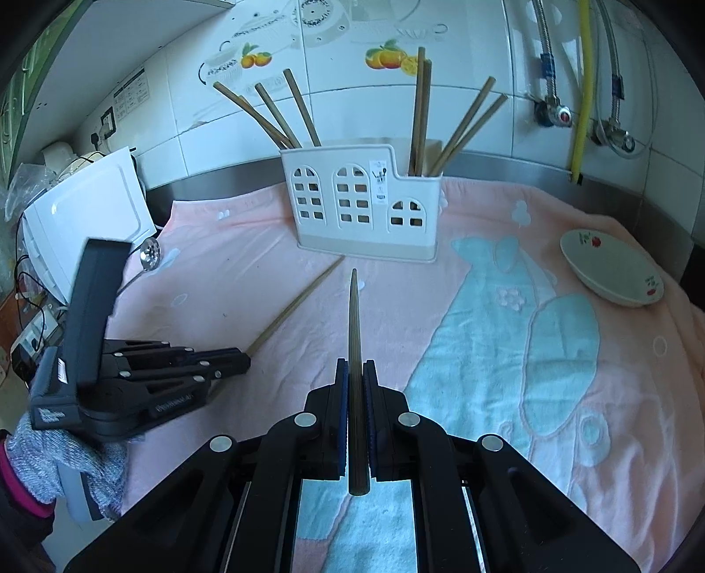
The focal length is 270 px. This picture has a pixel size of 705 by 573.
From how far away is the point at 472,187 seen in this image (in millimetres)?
365

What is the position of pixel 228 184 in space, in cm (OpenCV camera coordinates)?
(-24.7, -23.2, 47.1)

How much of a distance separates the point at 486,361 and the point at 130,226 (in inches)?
27.60

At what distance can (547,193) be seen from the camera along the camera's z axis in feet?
1.08

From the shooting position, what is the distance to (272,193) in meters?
0.45

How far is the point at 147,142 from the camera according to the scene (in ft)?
1.47

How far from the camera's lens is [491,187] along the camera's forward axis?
35.6cm

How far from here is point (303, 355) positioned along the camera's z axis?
0.754ft

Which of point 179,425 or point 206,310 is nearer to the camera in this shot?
point 179,425

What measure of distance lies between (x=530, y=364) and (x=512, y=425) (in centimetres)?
6.3

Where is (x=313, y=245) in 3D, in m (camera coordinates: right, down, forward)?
(-0.054, -0.075, 0.368)

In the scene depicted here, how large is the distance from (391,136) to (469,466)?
445 mm

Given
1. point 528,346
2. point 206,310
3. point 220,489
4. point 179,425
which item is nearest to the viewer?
point 220,489

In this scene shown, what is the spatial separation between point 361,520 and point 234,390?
144mm

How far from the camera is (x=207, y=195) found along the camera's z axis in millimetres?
498

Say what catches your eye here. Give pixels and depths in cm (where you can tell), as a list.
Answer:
- white appliance [84, 216]
- metal ladle [150, 251]: 39.5 cm
- white utensil holder [364, 203]: 29.6 cm
- small white dish [613, 269]

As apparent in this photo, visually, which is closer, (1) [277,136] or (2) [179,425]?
(2) [179,425]

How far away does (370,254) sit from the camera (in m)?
0.34
